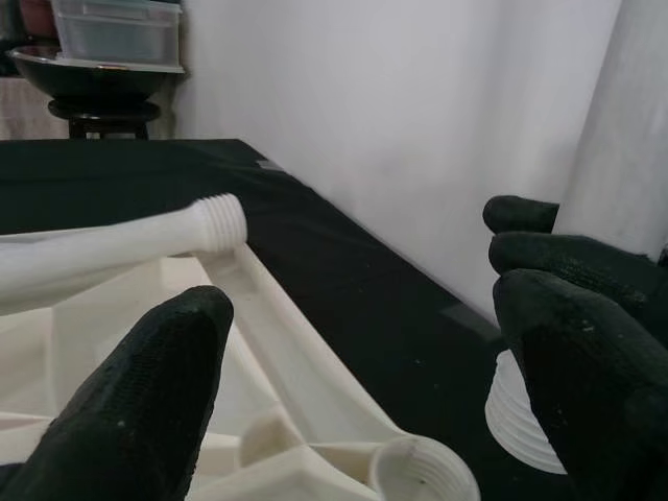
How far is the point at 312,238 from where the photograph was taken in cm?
54.2

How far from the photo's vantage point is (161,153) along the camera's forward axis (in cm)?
78.7

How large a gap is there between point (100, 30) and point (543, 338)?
3.637 feet

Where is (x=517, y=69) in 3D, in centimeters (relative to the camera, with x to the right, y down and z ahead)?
(18.1, -18.2, 42.0)

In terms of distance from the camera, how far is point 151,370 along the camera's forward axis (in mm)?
68

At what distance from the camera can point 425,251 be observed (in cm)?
55.5

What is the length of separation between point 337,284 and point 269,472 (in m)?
0.251

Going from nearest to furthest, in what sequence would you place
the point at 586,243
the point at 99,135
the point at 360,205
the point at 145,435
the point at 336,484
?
the point at 145,435 → the point at 586,243 → the point at 336,484 → the point at 360,205 → the point at 99,135

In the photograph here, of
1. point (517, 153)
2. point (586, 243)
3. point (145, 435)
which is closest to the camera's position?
point (145, 435)

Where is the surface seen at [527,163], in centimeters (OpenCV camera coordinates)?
(19.2, -8.9, 42.4)

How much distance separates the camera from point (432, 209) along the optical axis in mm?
537

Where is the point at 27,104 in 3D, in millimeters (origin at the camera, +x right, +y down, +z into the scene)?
(-835, -397, 1138)

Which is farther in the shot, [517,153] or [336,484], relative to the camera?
[517,153]

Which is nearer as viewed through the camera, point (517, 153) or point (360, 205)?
point (517, 153)

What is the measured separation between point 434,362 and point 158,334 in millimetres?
324

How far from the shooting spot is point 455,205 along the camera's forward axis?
507 millimetres

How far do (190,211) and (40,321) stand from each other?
0.517ft

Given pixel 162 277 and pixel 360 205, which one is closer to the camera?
pixel 162 277

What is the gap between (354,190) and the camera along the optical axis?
26.27 inches

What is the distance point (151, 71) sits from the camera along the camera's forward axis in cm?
97.4

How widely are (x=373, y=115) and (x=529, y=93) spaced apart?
241 millimetres

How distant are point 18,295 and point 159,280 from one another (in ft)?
0.340

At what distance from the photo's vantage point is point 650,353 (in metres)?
0.062
